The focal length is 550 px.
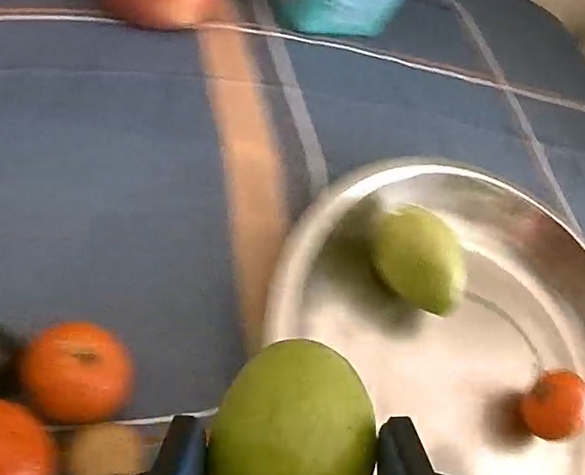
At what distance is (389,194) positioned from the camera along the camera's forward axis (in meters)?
0.25

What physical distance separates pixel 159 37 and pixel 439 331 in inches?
8.33

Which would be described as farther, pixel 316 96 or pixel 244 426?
pixel 316 96

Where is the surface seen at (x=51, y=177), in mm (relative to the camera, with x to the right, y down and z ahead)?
(-101, -27, 217)

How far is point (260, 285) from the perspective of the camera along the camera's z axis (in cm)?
22.9

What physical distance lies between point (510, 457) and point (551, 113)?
28.9 centimetres

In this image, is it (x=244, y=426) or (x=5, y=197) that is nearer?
(x=244, y=426)

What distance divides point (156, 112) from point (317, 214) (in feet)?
0.31

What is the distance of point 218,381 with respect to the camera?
0.20m

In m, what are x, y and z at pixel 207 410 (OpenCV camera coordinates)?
(-0.032, 0.064, 0.196)

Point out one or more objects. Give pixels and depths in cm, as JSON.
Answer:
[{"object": "green mango", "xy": [292, 444], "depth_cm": 10.5}]

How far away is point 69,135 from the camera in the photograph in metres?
0.23

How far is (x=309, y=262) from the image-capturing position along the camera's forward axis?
0.21m

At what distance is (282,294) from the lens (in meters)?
0.20

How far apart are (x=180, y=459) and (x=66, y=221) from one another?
0.14 metres

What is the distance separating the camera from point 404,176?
25.3 centimetres

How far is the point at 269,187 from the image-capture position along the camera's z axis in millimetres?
249
